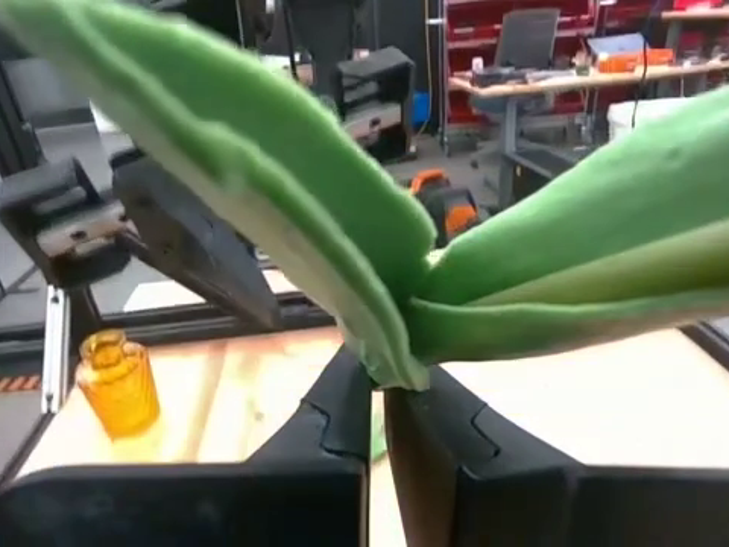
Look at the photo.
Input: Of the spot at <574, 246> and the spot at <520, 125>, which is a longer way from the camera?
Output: It's the spot at <520, 125>.
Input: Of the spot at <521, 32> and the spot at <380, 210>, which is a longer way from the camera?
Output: It's the spot at <521, 32>.
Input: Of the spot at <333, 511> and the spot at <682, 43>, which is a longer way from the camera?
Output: It's the spot at <682, 43>.
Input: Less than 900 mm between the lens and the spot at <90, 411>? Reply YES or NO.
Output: YES
